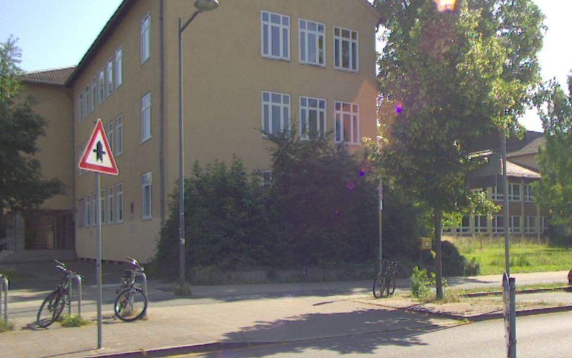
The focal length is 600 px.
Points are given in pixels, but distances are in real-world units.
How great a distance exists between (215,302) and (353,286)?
509 cm

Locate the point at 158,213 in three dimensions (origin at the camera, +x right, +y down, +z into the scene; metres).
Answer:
(-5.44, 1.43, 26.05)

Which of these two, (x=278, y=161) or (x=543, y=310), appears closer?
(x=543, y=310)

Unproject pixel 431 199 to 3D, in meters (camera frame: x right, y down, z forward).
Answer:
(3.51, 0.47, 14.26)

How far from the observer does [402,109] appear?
13181 millimetres

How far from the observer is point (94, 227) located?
38.2 meters

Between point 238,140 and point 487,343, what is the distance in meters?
20.3

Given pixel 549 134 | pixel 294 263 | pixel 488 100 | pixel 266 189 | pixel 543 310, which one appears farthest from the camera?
pixel 549 134

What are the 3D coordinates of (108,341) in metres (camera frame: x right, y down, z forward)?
(-2.56, 2.27, 8.67)

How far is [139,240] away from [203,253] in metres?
10.1

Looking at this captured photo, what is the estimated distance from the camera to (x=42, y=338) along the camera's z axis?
891 cm

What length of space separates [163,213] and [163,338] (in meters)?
17.5

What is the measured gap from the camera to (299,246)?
21.9 meters

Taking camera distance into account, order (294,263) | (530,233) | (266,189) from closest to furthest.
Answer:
(294,263)
(266,189)
(530,233)

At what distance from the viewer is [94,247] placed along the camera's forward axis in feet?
126

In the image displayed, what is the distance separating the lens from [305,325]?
10.2 m

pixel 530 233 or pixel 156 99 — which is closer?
pixel 156 99

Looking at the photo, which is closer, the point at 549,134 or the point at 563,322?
the point at 563,322

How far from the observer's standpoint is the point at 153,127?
27243 mm

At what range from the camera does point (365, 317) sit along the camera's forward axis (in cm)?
1113

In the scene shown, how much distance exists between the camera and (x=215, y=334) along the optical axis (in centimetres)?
914

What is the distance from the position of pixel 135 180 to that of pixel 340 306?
19.1 metres

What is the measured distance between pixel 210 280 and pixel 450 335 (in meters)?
11.4
